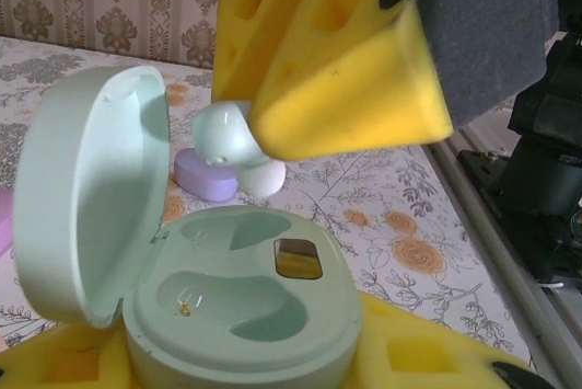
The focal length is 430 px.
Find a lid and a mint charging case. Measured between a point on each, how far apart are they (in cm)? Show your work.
Lid: pixel (92, 180), depth ≈ 7.1 cm
Mint charging case: pixel (235, 298), depth ≈ 7.3 cm
Difference across the image ≈ 3.1 cm
Depth difference = 7.3 - 7.1 = 0.2 cm
Total distance = √(difference across the image² + depth difference²) = √(3.1² + 0.2²) = 3.1 cm
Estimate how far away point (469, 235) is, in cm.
35.8
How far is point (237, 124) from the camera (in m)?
0.088
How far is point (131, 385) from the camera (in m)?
0.063
